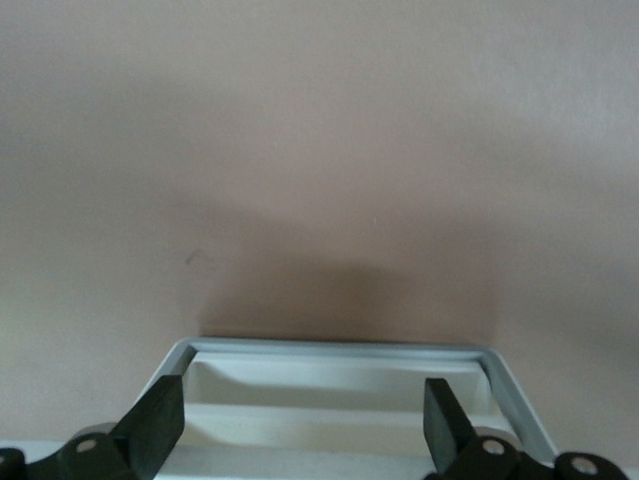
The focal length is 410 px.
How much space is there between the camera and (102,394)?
0.41 m

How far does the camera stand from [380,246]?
33.4 cm

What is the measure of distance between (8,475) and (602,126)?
0.36 meters

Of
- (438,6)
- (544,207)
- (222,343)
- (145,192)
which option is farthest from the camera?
(222,343)

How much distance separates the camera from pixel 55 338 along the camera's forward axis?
1.297 feet

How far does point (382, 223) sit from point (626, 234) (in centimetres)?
19.1

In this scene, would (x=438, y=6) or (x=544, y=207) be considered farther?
(x=544, y=207)

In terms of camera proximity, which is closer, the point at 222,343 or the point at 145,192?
the point at 145,192

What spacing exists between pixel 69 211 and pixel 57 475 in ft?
0.98

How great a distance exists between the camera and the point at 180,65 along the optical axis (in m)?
0.30

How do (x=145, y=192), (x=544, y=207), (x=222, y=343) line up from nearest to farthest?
(x=544, y=207) < (x=145, y=192) < (x=222, y=343)

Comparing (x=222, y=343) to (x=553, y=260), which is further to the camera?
(x=222, y=343)

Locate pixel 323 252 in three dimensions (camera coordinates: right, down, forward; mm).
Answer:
(4, 10, 339)

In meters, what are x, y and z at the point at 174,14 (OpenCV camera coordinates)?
(-0.100, -0.156, 0.287)

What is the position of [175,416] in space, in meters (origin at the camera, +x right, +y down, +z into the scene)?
(-0.051, 0.062, 0.144)

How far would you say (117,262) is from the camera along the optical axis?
1.182ft

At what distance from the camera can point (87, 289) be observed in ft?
1.22

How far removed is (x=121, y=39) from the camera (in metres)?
0.29

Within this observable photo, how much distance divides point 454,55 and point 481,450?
25.8cm

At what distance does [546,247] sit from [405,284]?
0.381 ft

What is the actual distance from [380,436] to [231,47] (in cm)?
29.4

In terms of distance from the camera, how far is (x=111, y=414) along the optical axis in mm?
424

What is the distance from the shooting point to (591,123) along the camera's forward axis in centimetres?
28.6
